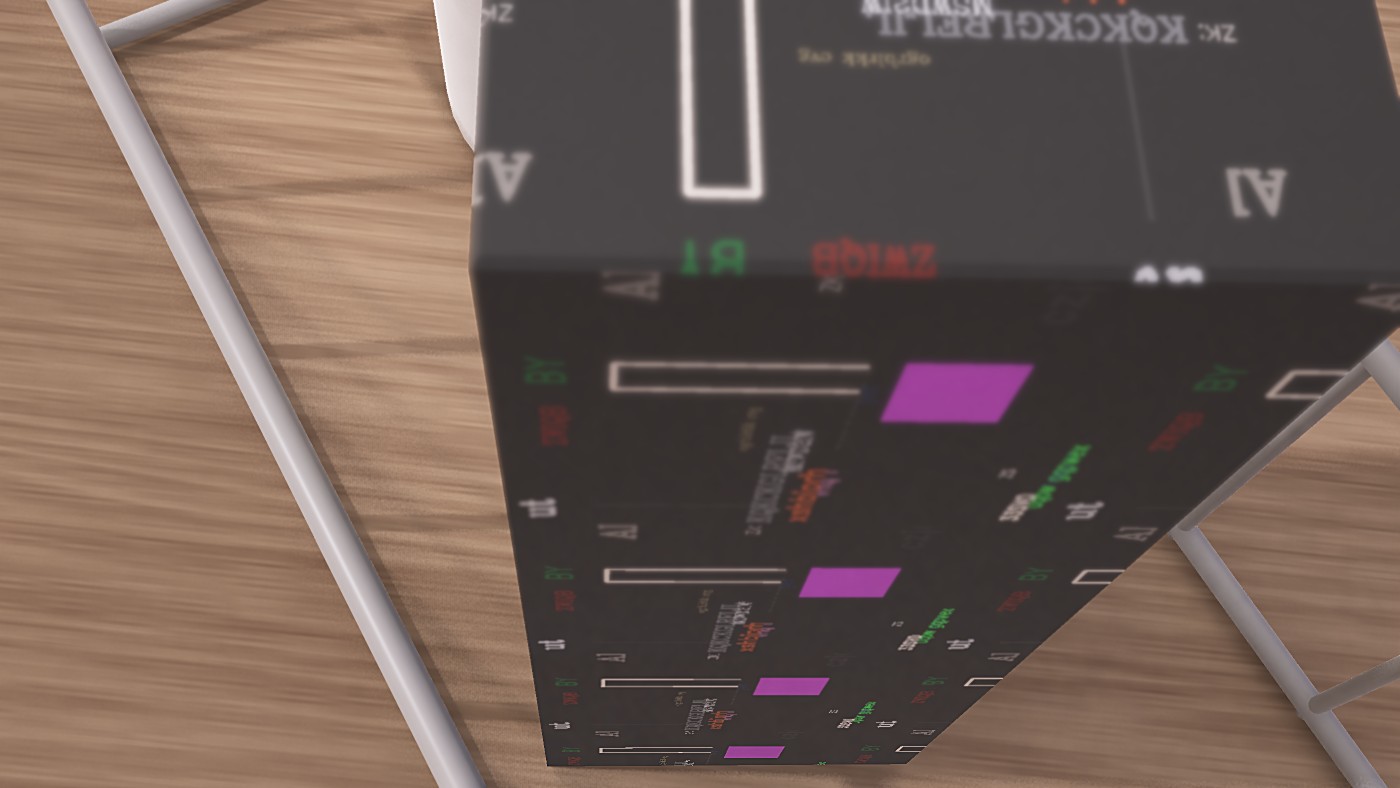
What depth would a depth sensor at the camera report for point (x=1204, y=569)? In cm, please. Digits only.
32.2
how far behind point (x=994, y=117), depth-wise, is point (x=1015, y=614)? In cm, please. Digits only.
8.3
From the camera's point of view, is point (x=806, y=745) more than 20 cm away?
Yes
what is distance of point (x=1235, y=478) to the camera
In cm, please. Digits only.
29.6
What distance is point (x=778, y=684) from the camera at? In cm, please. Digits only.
23.5
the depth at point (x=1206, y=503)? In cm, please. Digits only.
31.0
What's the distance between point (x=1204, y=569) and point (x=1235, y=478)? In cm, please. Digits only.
3.4
